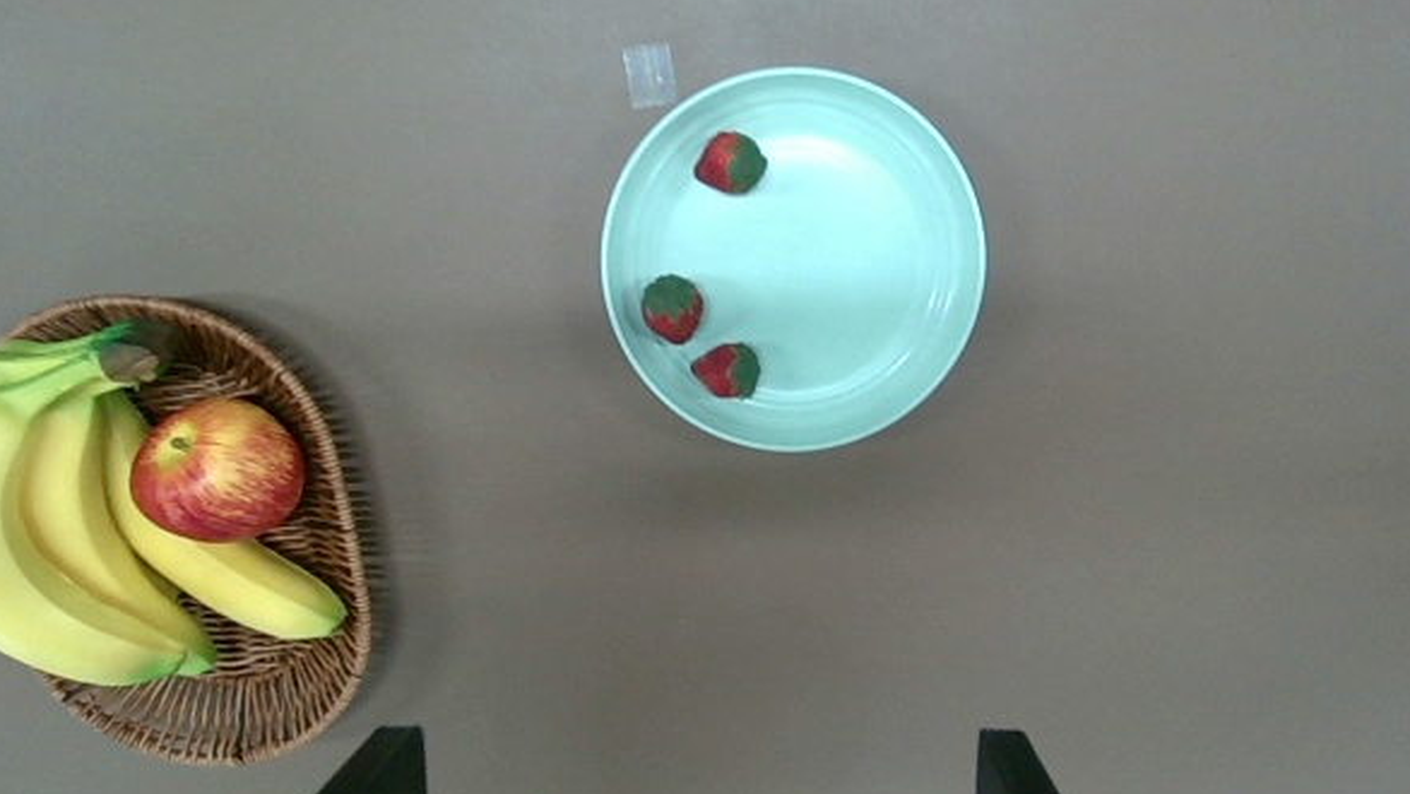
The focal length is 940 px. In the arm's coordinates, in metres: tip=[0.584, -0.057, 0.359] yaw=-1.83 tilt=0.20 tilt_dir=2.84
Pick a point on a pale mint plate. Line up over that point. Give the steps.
Pale mint plate: pixel (843, 265)
Spot straight below the gripper: (747, 323)
Error right in the image ≈ 0.052 m
Error up in the image ≈ 0.030 m
Image right, in the arm's axes = (cos(yaw), sin(yaw)) = (cos(-1.83), sin(-1.83)) = (-0.256, -0.967)
Image up, in the arm's axes = (-sin(yaw), cos(yaw)) = (0.967, -0.256)
Move = error right × image right + error up × image up = 0.052 × (-0.256, -0.967) + 0.030 × (0.967, -0.256) = (0.016, -0.058) m
Target = tip + move = (0.584, -0.057) + (0.016, -0.058) = (0.600, -0.115) m
Distance to move = √(0.016² + (-0.058)²) = 0.060 m
Already lined up (within 0.02 m)? 0.060 ≥ 0.02, so no
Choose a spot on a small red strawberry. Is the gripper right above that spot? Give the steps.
Small red strawberry: pixel (732, 162)
Spot straight below the gripper: (747, 323)
Error right in the image ≈ -0.005 m
Error up in the image ≈ 0.087 m
Image right, in the arm's axes = (cos(yaw), sin(yaw)) = (cos(-1.83), sin(-1.83)) = (-0.256, -0.967)
Image up, in the arm's axes = (-sin(yaw), cos(yaw)) = (0.967, -0.256)
Move = error right × image right + error up × image up = -0.005 × (-0.256, -0.967) + 0.087 × (0.967, -0.256) = (0.085, -0.017) m
Target = tip + move = (0.584, -0.057) + (0.085, -0.017) = (0.669, -0.074) m
Distance to move = √(0.085² + (-0.017)²) = 0.087 m
Lined up (within 0.02 m)? 0.087 ≥ 0.02, so no
